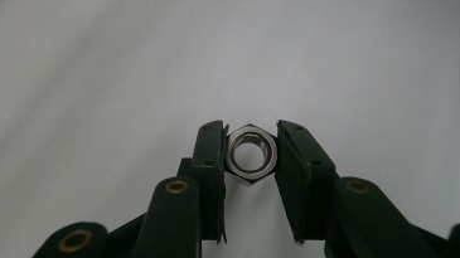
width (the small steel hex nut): 2 centimetres.
